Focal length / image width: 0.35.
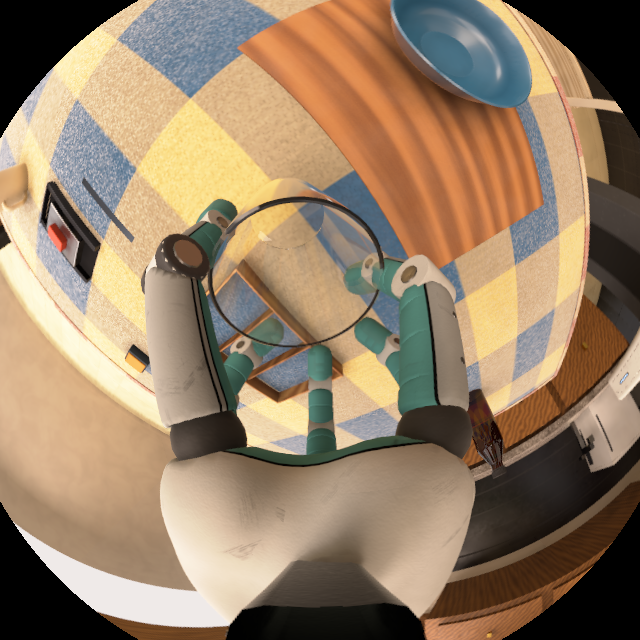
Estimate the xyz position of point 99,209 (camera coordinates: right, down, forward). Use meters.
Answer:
(-0.301, -0.151, 0.166)

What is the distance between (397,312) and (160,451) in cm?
396.2

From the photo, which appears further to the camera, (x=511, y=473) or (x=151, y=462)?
(x=151, y=462)

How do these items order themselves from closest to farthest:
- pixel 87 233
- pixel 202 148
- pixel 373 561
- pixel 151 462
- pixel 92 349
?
pixel 373 561, pixel 202 148, pixel 87 233, pixel 92 349, pixel 151 462

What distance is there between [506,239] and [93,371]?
361.8cm

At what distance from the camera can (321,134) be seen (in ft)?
0.506

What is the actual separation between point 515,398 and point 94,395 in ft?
14.064

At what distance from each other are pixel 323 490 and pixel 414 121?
260 mm

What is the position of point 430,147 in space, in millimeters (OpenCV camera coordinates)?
(109, -171, 153)

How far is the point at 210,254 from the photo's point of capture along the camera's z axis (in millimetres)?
68

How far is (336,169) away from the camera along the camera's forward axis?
0.579 ft

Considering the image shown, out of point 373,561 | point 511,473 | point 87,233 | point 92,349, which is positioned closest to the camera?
point 373,561

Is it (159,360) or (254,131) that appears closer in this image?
(159,360)

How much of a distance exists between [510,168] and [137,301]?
0.543 m

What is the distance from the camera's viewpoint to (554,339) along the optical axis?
1.099ft

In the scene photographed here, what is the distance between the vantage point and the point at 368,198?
194 mm

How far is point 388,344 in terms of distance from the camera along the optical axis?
13.0cm

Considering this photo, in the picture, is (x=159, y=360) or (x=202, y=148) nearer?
(x=159, y=360)

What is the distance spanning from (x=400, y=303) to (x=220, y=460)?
65 millimetres

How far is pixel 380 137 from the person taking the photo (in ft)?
0.500

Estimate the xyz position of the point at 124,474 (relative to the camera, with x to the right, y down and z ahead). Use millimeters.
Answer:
(-2767, 2187, 1689)

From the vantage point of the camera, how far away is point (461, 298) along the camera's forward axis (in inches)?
10.51

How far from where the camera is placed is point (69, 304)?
0.834 ft
